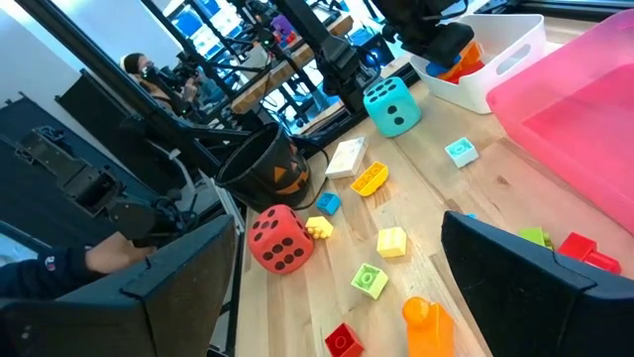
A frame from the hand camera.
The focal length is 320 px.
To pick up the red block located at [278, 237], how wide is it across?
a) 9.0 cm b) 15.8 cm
a
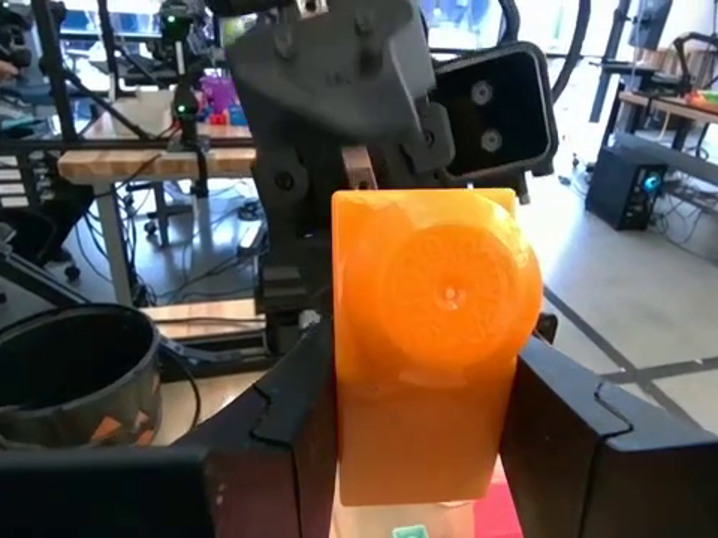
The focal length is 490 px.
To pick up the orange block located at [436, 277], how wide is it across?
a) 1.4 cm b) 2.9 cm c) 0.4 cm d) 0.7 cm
b
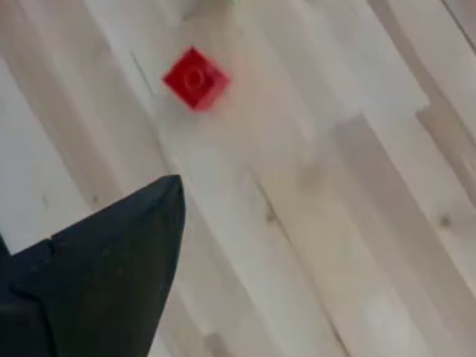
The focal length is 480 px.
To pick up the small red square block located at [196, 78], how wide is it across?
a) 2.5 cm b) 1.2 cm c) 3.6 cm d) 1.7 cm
c
